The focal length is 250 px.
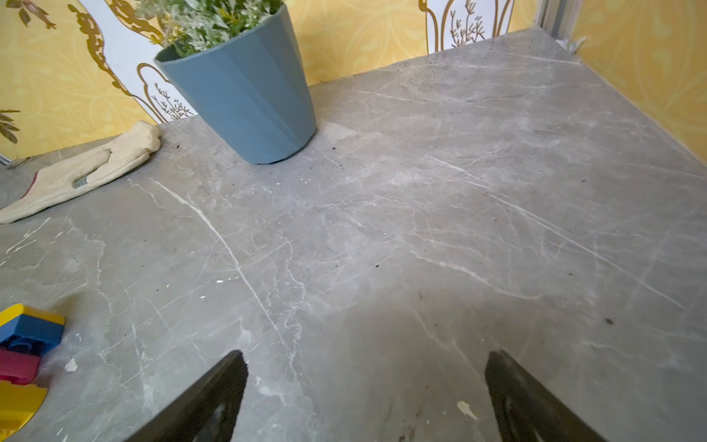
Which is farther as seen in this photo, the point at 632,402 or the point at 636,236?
the point at 636,236

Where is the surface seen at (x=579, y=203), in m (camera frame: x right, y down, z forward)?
(0.173, -0.013, 0.196)

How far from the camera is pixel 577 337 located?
5.76 inches

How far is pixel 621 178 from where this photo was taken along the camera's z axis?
0.660ft

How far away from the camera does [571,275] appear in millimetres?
167

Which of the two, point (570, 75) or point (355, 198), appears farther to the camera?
point (570, 75)

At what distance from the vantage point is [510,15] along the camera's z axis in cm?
37.2

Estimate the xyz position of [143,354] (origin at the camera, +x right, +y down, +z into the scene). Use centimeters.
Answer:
(-18.0, 10.2, 20.6)

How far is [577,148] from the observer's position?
229 mm

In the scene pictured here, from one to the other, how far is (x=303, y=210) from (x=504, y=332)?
199 mm

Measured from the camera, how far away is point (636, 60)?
29.0cm

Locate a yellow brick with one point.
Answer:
(19, 402)

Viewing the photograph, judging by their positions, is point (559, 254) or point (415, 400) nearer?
point (415, 400)

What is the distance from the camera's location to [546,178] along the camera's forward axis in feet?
0.71

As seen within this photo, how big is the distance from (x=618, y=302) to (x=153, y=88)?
26.53 inches

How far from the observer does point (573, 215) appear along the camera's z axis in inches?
7.53

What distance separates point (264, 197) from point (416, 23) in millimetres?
333

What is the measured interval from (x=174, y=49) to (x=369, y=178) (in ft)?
0.78
